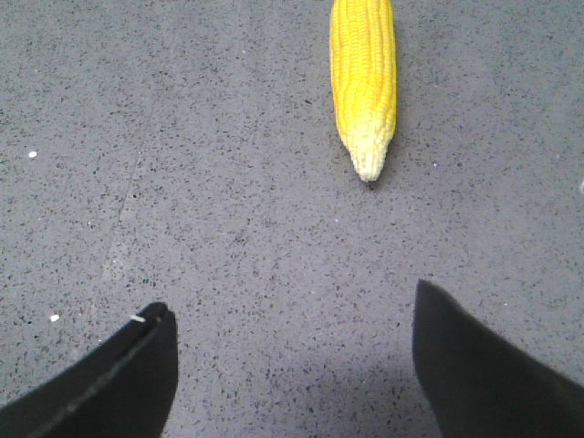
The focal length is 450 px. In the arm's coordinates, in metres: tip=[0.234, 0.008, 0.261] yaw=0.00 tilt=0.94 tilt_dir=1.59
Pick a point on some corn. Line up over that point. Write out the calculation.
Corn: at (364, 77)
Where the gripper would land: (308, 422)
Error right in the picture ~ 0.047 m
Error up in the picture ~ 0.213 m
Picture right, in the arm's axes = (cos(yaw), sin(yaw)) = (cos(0.00), sin(0.00)) = (1.000, 0.000)
Picture up, in the arm's axes = (-sin(yaw), cos(yaw)) = (0.000, 1.000)
Move = error right * picture right + error up * picture up = 0.047 * (1.000, 0.000) + 0.213 * (0.000, 1.000) = (0.047, 0.213) m
Target = tip + move = (0.234, 0.008) + (0.047, 0.213) = (0.281, 0.221) m
Length of the move = sqrt(0.047**2 + 0.213**2) = 0.218 m
Lined up already (within 0.02 m)? 0.218 >= 0.02, so no
